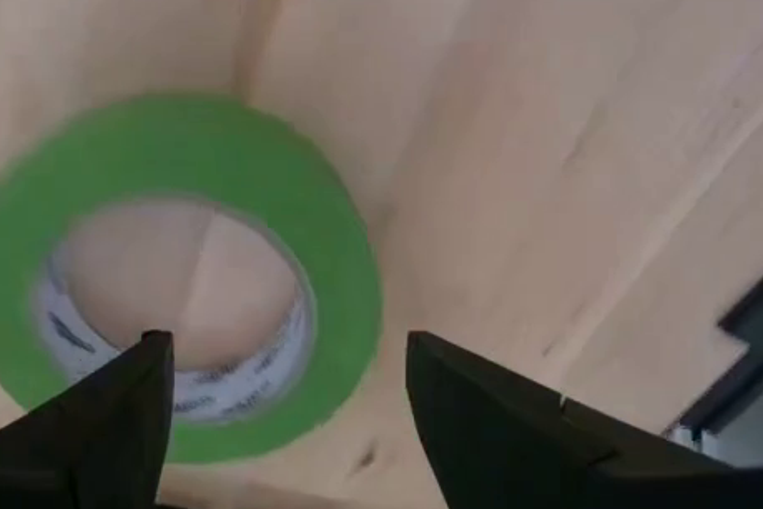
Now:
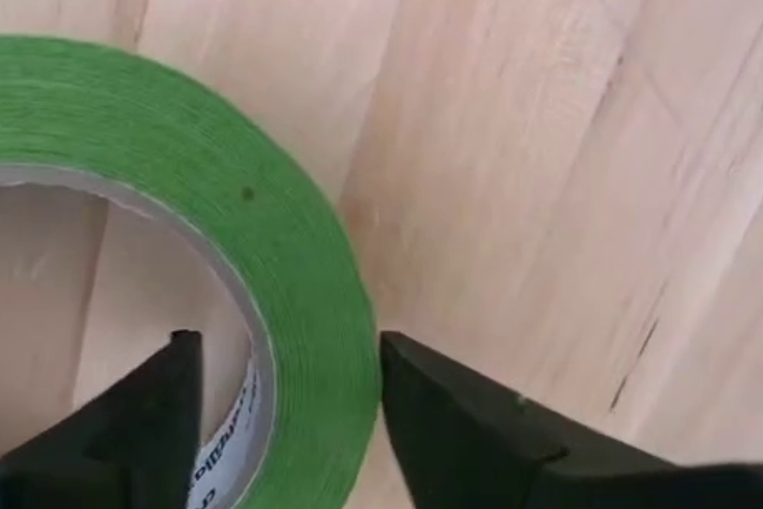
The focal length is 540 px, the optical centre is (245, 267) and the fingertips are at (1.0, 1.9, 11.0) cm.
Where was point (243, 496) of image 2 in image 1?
[288, 389]
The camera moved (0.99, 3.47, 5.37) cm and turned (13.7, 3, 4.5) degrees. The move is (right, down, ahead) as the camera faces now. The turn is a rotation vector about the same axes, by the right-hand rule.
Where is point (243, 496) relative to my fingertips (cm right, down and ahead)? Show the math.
In image 1: (288, 389)
Lens distortion: small
Without the rotation = (288, 389) rotated by (-13.7, -3, -4.5) degrees = (278, 531)
Disparity in x = 278 − 243 = 35 px
Pixels from centre = 278 − 245 = 33 px
Depth = (focal length × move right − pixels from centre × move ahead) ÷ disparity = (540 × 0.99 − 33 × 5.37) ÷ 35 = (534.6 − 177.21) ÷ 35 = 357.39 ÷ 35 = 10.2 cm
Right of the camera = (x − centre x) × depth ÷ focal length = (243 − 245) × 10.2 ÷ 540 = 0.0 cm
Down from the camera = (y − centre y) × depth ÷ focal length = (496 − 267) × 10.2 ÷ 540 = 4.3 cm
From the fingertips = (right, down, depth) − fingertips = (0.0, 4.3, 10.2) − (1.0, 1.9, 11.0) = (-1.0, 2.4, -0.8) cm
Between the fingers? no
